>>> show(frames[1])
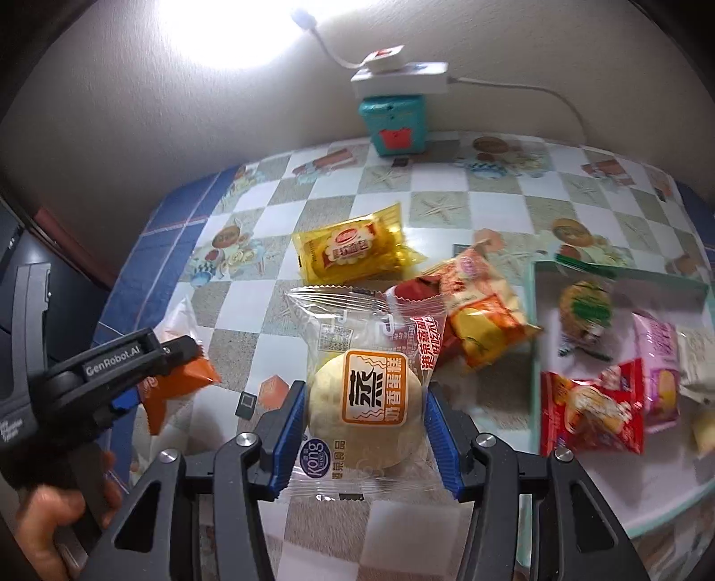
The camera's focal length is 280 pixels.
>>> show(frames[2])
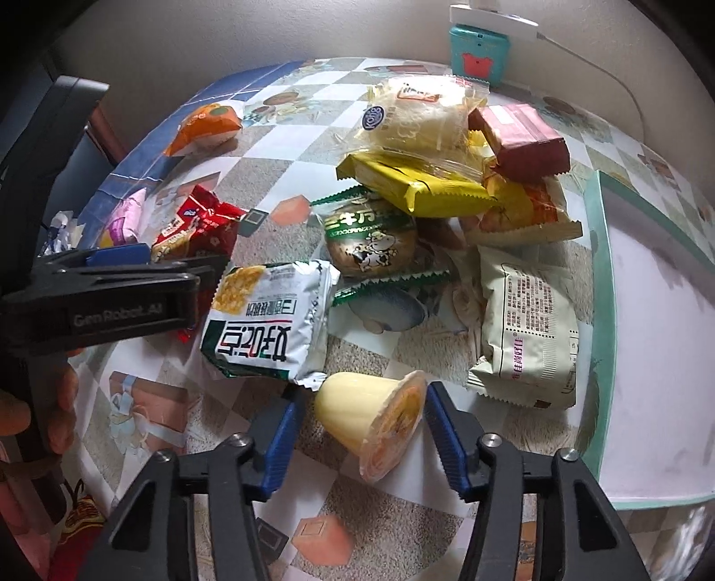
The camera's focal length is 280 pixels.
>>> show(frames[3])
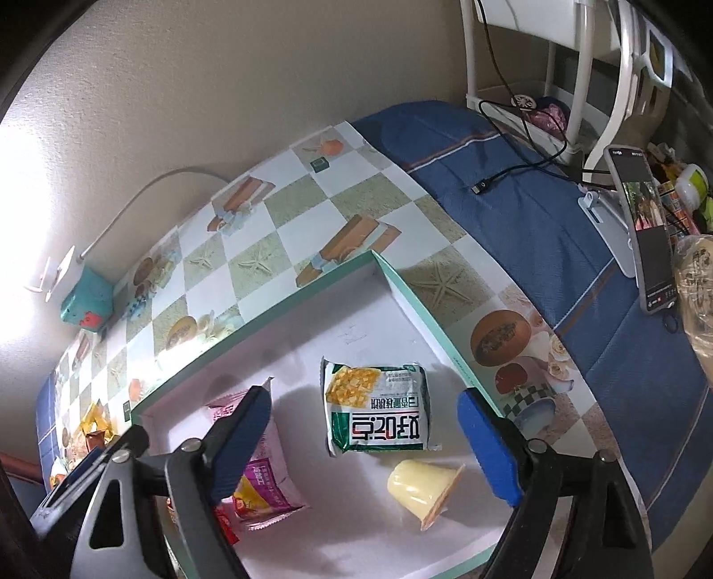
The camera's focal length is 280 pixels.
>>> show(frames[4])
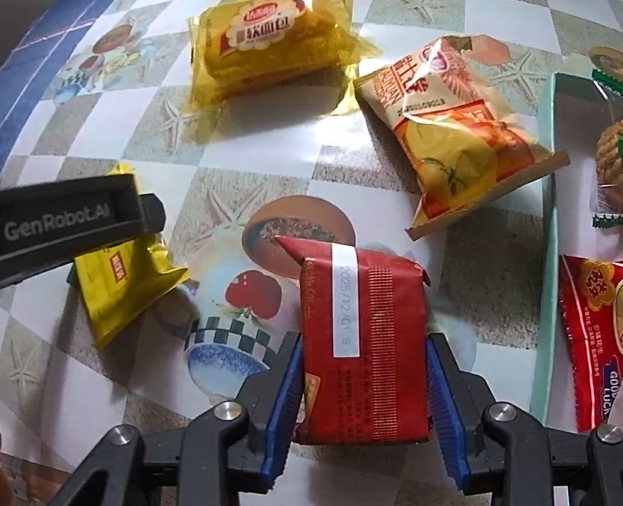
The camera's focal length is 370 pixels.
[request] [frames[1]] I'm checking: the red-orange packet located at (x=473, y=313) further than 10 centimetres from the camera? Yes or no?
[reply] yes
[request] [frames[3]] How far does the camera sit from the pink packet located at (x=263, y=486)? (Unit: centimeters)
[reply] 14.2 centimetres
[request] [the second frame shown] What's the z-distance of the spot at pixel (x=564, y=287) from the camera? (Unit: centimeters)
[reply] 12.6 centimetres
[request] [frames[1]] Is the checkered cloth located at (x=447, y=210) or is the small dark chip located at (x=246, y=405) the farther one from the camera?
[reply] the checkered cloth
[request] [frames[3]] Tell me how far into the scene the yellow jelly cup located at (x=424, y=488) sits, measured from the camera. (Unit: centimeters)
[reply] 13.0 centimetres
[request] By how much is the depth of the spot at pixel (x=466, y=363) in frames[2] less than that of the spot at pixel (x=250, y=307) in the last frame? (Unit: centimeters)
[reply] 3.1 centimetres
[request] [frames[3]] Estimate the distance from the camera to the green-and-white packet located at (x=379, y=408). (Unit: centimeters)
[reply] 16.0 centimetres
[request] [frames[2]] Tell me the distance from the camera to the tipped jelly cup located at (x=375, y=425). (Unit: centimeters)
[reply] 8.9 centimetres
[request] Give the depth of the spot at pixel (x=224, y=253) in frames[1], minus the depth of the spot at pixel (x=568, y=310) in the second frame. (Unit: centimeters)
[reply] 21.6 centimetres
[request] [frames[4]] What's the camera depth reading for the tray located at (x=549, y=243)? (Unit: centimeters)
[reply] 11.9 centimetres
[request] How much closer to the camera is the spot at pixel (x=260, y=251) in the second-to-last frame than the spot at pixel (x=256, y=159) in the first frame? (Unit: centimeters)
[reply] 15.9 centimetres
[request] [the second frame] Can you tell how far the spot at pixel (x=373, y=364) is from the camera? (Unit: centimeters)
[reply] 13.5 centimetres
